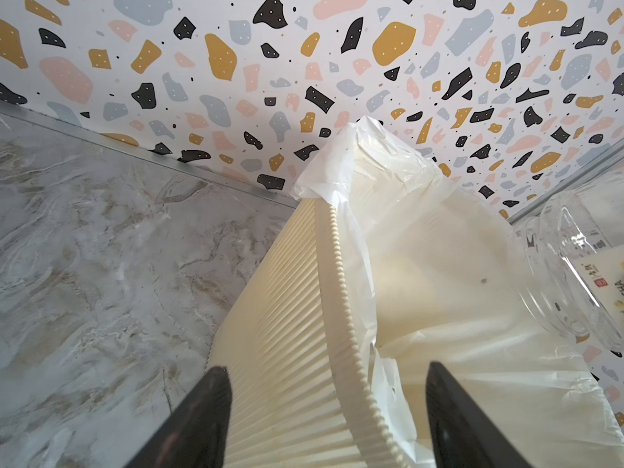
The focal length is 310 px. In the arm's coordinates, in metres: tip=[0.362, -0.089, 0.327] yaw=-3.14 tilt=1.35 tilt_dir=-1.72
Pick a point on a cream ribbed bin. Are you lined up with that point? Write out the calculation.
Cream ribbed bin: at (290, 319)
Going straight down, the gripper lands: below the image
Offset right in the image ~ 0.018 m
Offset up in the image ~ 0.057 m
Image right, in the arm's axes = (cos(yaw), sin(yaw)) = (cos(-3.14), sin(-3.14)) = (-1.000, -0.002)
Image up, in the arm's axes = (-sin(yaw), cos(yaw)) = (0.002, -1.000)
Move = offset right * image right + offset up * image up = 0.018 * (-1.000, -0.002) + 0.057 * (0.002, -1.000) = (-0.018, -0.057) m
Goal = tip + move = (0.362, -0.089) + (-0.018, -0.057) = (0.344, -0.146) m
Distance to move = sqrt((-0.018)**2 + (-0.057)**2) = 0.060 m
Lined up (within 0.02 m)? 0.060 >= 0.02, so no
